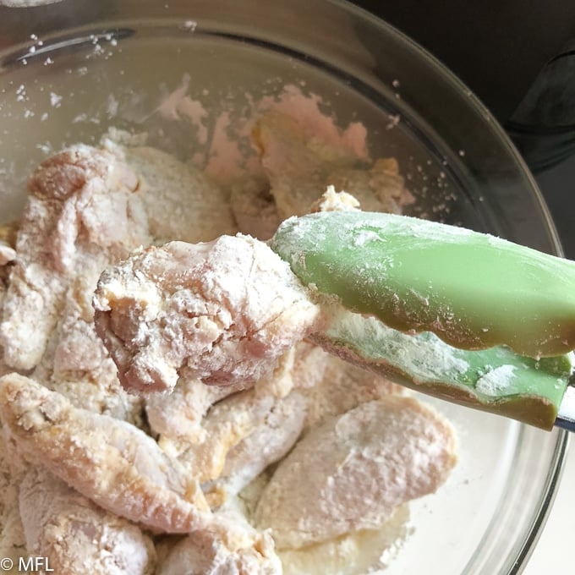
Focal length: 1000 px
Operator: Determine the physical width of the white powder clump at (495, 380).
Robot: About 7 millimetres
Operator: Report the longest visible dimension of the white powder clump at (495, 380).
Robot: About 12 millimetres
